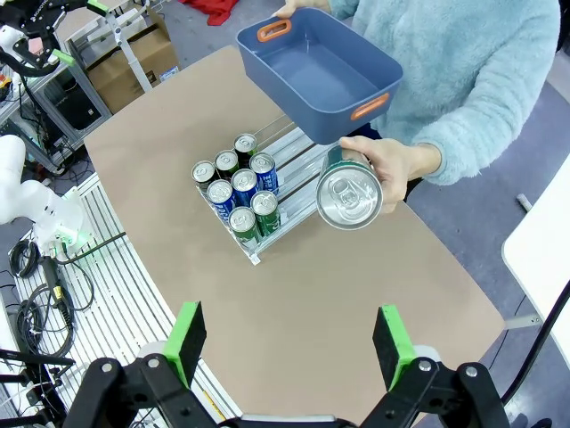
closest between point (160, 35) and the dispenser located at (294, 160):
the dispenser located at (294, 160)
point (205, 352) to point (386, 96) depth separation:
15.0 cm
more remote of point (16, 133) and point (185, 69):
point (16, 133)
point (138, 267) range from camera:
86.1 cm
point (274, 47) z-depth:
59.9 cm
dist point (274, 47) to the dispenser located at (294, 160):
29.1 cm
